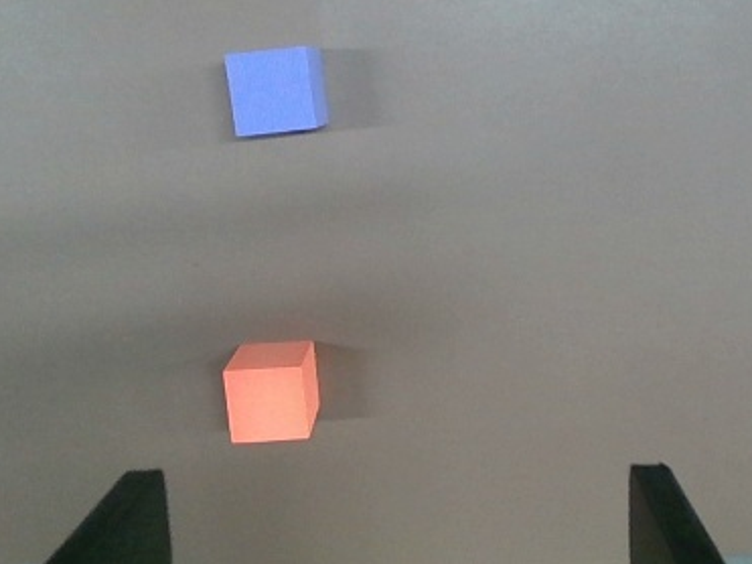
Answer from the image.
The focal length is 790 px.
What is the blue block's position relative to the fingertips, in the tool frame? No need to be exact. 11 cm left, 9 cm up and 42 cm forward in the hand's frame.
